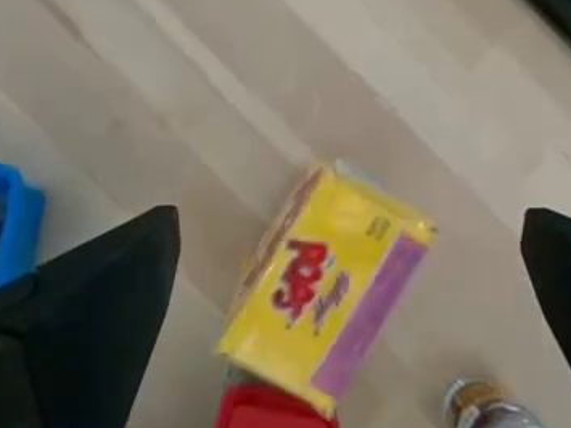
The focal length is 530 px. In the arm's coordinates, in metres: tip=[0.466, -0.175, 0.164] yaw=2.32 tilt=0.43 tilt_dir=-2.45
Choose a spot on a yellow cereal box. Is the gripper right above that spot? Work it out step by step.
Yellow cereal box: at (345, 243)
Where the gripper would land: (337, 215)
Error right in the picture ~ 0.002 m
Error up in the picture ~ -0.008 m
Picture right, in the arm's axes = (cos(yaw), sin(yaw)) = (cos(2.32), sin(2.32)) = (-0.681, 0.732)
Picture up, in the arm's axes = (-sin(yaw), cos(yaw)) = (-0.732, -0.681)
Move = error right * picture right + error up * picture up = 0.002 * (-0.681, 0.732) + (-0.008) * (-0.732, -0.681) = (0.004, 0.007) m
New position = tip + move = (0.466, -0.175) + (0.004, 0.007) = (0.470, -0.168) m
Distance to move = sqrt(0.004**2 + 0.007**2) = 0.008 m
Lined up (within 0.02 m)? 0.008 < 0.02, so yes
